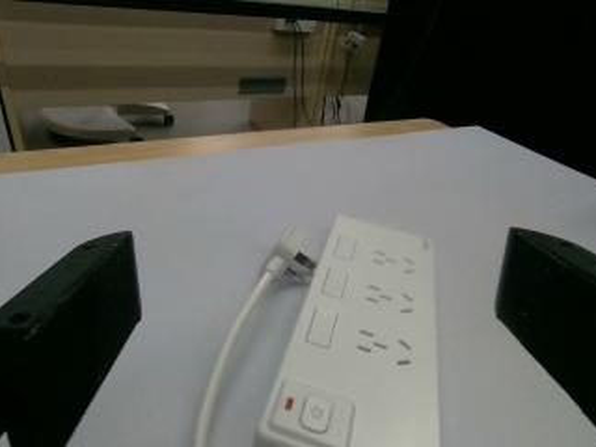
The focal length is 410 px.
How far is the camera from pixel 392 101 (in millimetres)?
1580

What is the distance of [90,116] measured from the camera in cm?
171.1

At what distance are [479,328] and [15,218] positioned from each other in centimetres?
37.5

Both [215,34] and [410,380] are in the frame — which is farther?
[215,34]

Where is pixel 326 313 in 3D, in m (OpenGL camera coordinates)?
(0.018, -0.057, -0.255)

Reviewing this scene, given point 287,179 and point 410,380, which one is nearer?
point 410,380

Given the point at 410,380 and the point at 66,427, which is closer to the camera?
the point at 66,427

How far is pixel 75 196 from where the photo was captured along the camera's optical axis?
0.358 metres

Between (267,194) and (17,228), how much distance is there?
0.735ft

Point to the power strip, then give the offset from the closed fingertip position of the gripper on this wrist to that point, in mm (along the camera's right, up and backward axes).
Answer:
[364, 336], offset (37, -60, -132)

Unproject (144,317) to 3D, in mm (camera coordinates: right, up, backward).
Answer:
(-101, -62, -258)

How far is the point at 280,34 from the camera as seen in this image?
1488mm

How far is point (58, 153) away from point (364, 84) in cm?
154.0

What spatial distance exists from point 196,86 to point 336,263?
1.320m

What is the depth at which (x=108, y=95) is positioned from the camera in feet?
4.314

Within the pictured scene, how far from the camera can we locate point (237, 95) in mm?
1541

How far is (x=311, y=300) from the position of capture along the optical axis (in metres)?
0.263

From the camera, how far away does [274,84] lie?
5.210 ft
